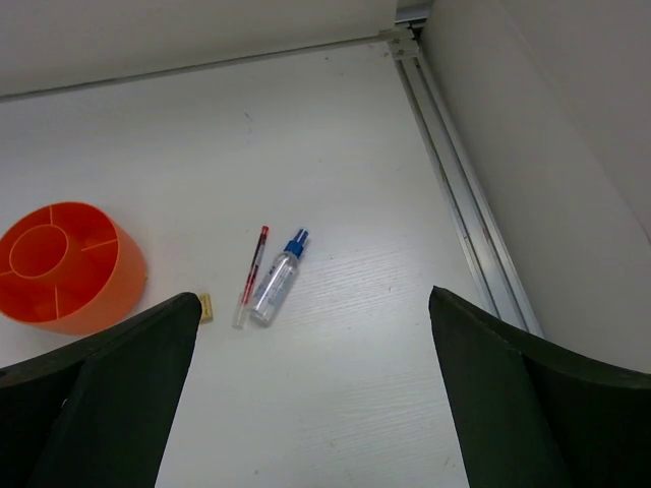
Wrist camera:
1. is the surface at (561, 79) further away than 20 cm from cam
Yep
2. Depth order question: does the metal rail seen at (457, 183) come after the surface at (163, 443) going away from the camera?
Yep
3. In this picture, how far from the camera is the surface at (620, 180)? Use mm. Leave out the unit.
381
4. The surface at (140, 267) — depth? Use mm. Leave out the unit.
509
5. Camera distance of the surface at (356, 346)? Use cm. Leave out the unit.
49.5
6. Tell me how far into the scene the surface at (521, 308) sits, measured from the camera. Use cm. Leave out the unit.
52.5
